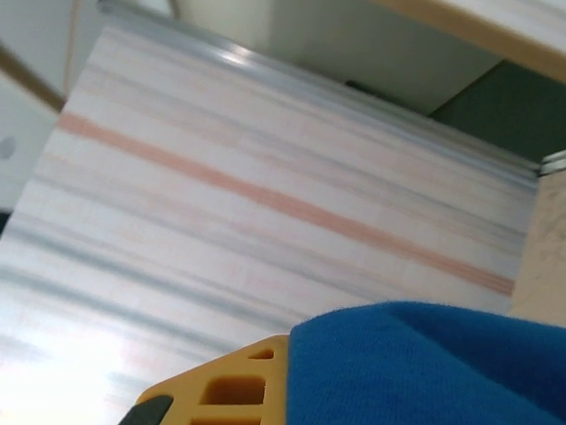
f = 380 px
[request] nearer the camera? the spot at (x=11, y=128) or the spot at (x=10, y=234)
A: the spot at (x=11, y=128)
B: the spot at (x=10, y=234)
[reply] B
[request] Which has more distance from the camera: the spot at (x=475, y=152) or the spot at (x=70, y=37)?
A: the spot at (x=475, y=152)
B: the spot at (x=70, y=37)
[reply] B
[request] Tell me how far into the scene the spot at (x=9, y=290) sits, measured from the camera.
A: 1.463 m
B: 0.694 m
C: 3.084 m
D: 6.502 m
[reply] B
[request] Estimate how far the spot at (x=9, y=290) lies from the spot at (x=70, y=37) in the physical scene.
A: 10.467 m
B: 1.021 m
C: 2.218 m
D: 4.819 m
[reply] C
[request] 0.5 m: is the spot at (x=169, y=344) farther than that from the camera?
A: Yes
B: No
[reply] A
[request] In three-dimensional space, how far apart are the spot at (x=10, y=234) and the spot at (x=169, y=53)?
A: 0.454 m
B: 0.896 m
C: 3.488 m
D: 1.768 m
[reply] A
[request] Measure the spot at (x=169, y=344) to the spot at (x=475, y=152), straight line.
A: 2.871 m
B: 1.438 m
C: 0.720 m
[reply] C
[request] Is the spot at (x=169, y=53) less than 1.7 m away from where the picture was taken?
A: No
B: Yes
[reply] B
